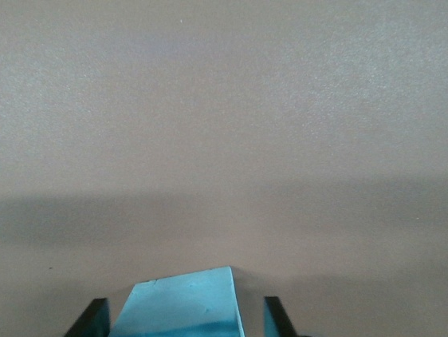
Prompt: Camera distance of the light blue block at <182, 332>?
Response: Estimated at 12.8 centimetres.

